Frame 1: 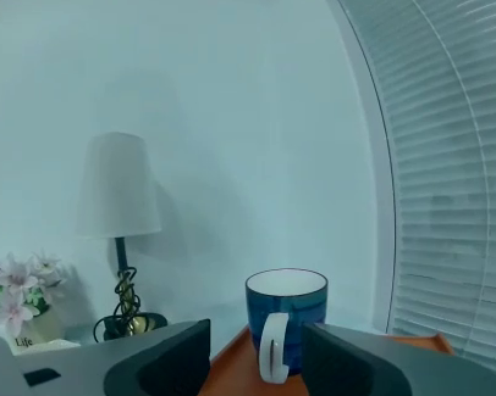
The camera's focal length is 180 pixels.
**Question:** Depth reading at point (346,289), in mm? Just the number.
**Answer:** 335

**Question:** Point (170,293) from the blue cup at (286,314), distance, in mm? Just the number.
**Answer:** 359

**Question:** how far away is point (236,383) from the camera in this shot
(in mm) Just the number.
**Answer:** 112

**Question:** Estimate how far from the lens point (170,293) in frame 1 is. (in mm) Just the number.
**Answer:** 375

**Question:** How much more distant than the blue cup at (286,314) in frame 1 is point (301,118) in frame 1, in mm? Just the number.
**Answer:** 358

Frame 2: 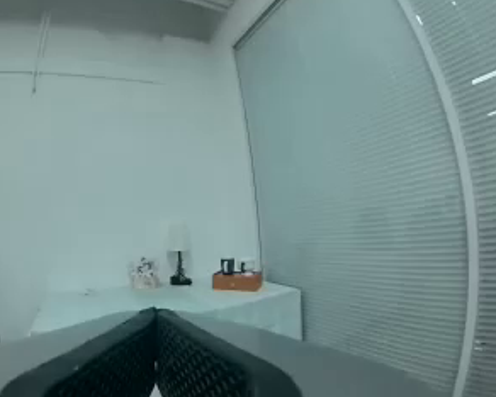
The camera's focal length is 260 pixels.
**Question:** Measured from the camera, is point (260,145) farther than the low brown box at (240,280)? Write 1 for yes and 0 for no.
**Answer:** 1

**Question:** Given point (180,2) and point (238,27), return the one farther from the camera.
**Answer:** point (180,2)

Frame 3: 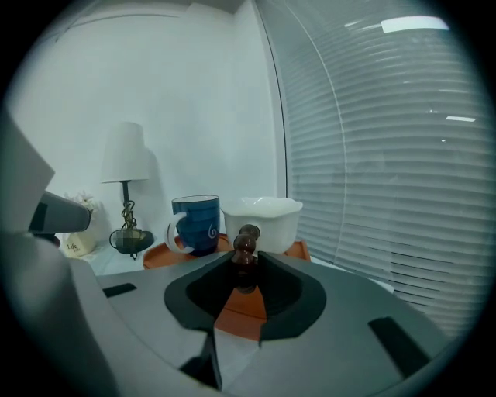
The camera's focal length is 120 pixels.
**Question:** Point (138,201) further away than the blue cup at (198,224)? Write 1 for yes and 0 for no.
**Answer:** 1

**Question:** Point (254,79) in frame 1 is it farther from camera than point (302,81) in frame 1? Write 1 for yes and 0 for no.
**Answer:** 1

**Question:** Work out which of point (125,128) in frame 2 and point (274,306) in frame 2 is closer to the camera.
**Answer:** point (274,306) in frame 2

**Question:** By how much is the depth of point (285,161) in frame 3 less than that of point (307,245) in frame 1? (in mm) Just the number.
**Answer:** 118

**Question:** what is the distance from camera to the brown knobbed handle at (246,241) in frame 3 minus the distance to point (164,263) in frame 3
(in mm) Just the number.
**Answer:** -42

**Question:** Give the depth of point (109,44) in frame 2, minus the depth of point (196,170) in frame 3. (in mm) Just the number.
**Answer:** 1010

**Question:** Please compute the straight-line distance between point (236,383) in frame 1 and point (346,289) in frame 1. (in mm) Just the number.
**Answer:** 320

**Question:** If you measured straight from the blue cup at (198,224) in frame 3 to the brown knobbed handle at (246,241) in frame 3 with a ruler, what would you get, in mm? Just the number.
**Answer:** 90

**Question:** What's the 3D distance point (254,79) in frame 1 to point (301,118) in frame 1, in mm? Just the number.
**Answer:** 217

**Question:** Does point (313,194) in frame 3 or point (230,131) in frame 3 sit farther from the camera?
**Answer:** point (230,131) in frame 3

